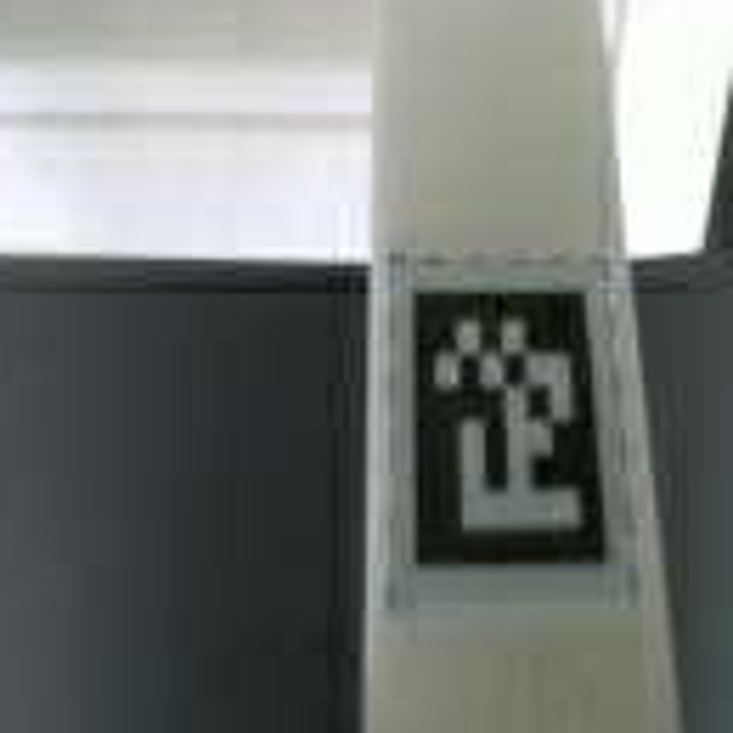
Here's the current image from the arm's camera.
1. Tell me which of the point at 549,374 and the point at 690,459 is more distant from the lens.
Looks like the point at 690,459.
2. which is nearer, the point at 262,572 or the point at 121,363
The closer one is the point at 121,363.
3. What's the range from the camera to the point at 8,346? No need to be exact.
It's roughly 26 cm from the lens.
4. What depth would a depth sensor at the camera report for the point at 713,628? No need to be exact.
It's about 29 cm away.
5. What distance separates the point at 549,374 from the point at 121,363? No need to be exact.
approx 20 cm
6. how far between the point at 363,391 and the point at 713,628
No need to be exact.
About 13 cm.
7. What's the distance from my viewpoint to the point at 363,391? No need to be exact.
26 cm.
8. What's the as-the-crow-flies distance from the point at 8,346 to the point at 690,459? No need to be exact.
I get 19 cm.
